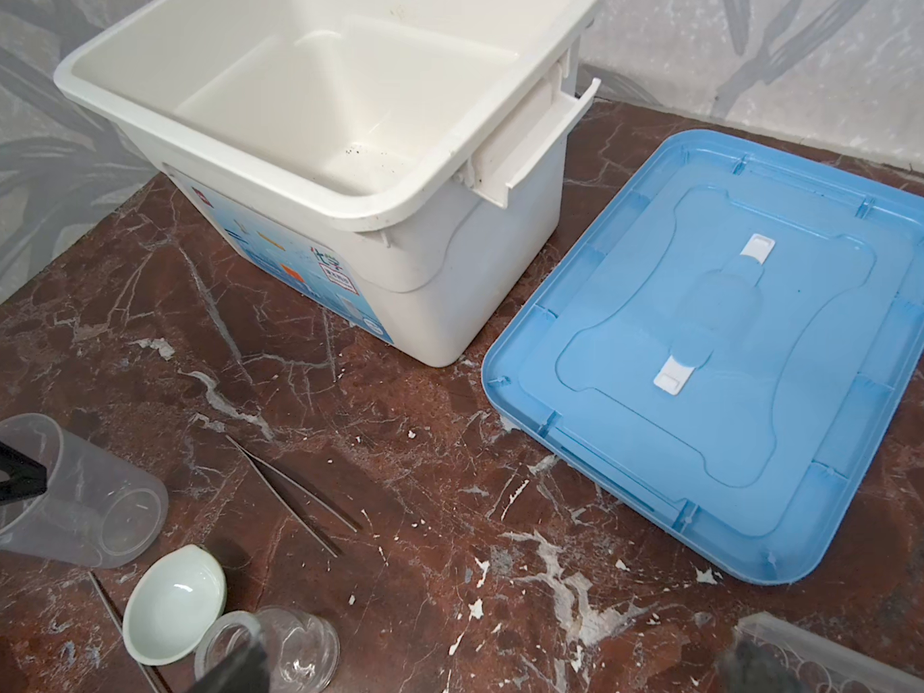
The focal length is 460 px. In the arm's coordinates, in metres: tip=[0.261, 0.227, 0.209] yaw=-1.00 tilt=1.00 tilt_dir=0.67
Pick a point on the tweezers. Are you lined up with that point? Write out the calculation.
Tweezers: at (253, 461)
Spot straight below the gripper: (536, 676)
Offset right in the picture ~ -0.214 m
Offset up in the picture ~ 0.140 m
Picture right, in the arm's axes = (cos(yaw), sin(yaw)) = (cos(-1.00), sin(-1.00)) = (0.540, -0.841)
Picture up, in the arm's axes = (-sin(yaw), cos(yaw)) = (0.841, 0.540)
Move = offset right * picture right + offset up * picture up = -0.214 * (0.540, -0.841) + 0.140 * (0.841, 0.540) = (0.002, 0.256) m
Target = tip + move = (0.261, 0.227) + (0.002, 0.256) = (0.263, 0.483) m
Distance to move = sqrt(0.002**2 + 0.256**2) = 0.256 m
Lined up (within 0.02 m)? 0.256 >= 0.02, so no
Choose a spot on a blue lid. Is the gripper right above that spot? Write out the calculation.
Blue lid: at (707, 354)
Spot straight below the gripper: (536, 676)
Offset right in the picture ~ 0.139 m
Offset up in the picture ~ 0.195 m
Picture right, in the arm's axes = (cos(yaw), sin(yaw)) = (cos(-1.00), sin(-1.00)) = (0.540, -0.841)
Picture up, in the arm's axes = (-sin(yaw), cos(yaw)) = (0.841, 0.540)
Move = offset right * picture right + offset up * picture up = 0.139 * (0.540, -0.841) + 0.195 * (0.841, 0.540) = (0.239, -0.012) m
Target = tip + move = (0.261, 0.227) + (0.239, -0.012) = (0.500, 0.215) m
Distance to move = sqrt(0.239**2 + (-0.012)**2) = 0.239 m
Lined up (within 0.02 m)? 0.239 >= 0.02, so no
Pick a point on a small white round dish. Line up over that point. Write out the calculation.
Small white round dish: at (177, 598)
Spot straight below the gripper: (536, 676)
Offset right in the picture ~ -0.235 m
Offset up in the picture ~ 0.044 m
Picture right, in the arm's axes = (cos(yaw), sin(yaw)) = (cos(-1.00), sin(-1.00)) = (0.540, -0.841)
Picture up, in the arm's axes = (-sin(yaw), cos(yaw)) = (0.841, 0.540)
Move = offset right * picture right + offset up * picture up = -0.235 * (0.540, -0.841) + 0.044 * (0.841, 0.540) = (-0.090, 0.221) m
Target = tip + move = (0.261, 0.227) + (-0.090, 0.221) = (0.171, 0.448) m
Distance to move = sqrt((-0.090)**2 + 0.221**2) = 0.239 m
Lined up already (within 0.02 m)? 0.239 >= 0.02, so no
